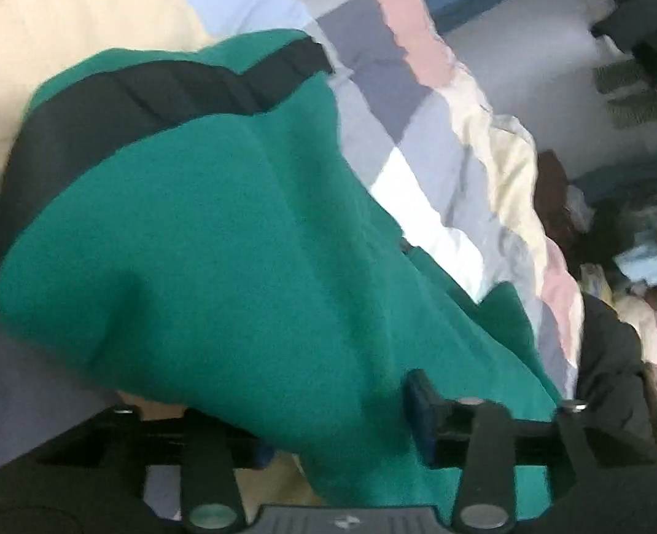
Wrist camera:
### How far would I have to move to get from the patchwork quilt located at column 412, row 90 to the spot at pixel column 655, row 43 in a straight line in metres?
The straight-line distance between the patchwork quilt located at column 412, row 90 and the spot at pixel column 655, row 43 is 1.059 m.

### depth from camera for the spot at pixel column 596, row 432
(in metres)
Seen from the camera, the spot at pixel column 596, row 432 lies at a depth of 0.080 m.

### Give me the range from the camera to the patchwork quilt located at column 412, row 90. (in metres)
The distance between the lens and the patchwork quilt located at column 412, row 90 is 0.593 m.

